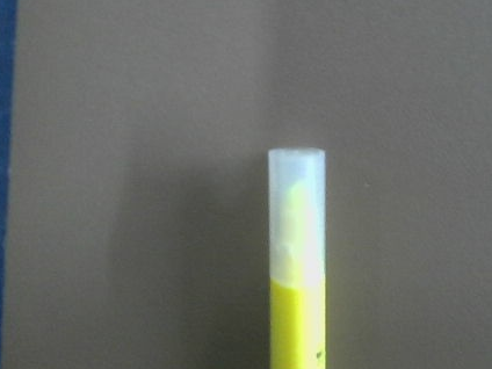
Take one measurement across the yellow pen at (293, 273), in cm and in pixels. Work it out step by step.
Physical size ≈ 1.5 cm
Edge pixels: (270, 273), (323, 273)
Apparent size = 323 − 270 = 53 px
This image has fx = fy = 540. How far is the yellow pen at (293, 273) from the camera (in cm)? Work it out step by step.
Depth = focal length × physical size ÷ apparent size = 540 × 1.5 ÷ 53 = 15.3 cm
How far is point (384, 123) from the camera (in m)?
0.157
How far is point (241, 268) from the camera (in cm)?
16.0
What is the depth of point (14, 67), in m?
0.153
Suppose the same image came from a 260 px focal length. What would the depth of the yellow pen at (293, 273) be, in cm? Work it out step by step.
Depth = focal length × physical size ÷ apparent size = 260 × 1.5 ÷ 53 = 7.4 cm
